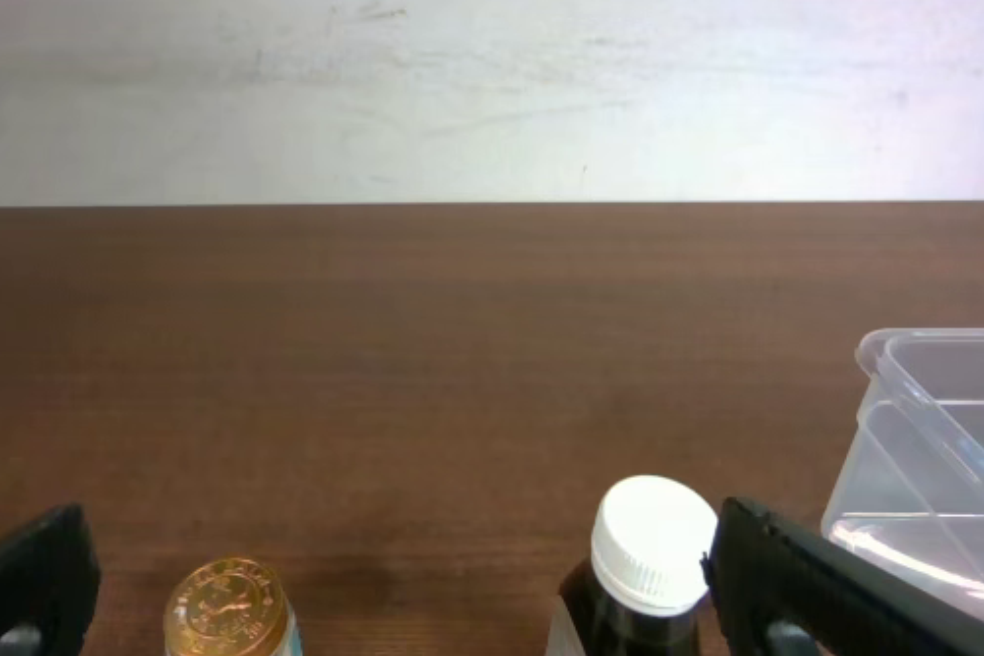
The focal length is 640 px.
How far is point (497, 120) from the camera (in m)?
0.574
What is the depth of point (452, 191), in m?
0.611
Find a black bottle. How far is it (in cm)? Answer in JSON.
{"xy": [631, 592], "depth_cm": 15.7}
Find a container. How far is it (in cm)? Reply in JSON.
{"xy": [230, 623], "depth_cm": 20.1}
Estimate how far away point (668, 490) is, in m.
0.167
